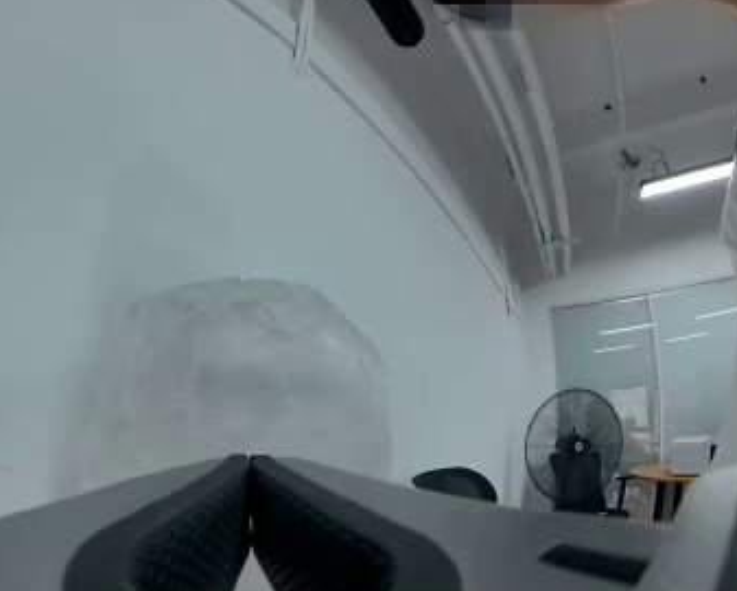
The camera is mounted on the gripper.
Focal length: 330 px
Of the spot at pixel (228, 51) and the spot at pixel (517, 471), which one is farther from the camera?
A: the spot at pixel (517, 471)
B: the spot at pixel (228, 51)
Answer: A
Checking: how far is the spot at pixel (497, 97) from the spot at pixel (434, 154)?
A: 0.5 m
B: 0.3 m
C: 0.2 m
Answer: A
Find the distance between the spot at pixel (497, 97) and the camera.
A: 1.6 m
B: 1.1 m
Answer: A
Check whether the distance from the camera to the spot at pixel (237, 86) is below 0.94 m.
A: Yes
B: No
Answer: A
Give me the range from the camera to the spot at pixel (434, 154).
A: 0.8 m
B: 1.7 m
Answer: B
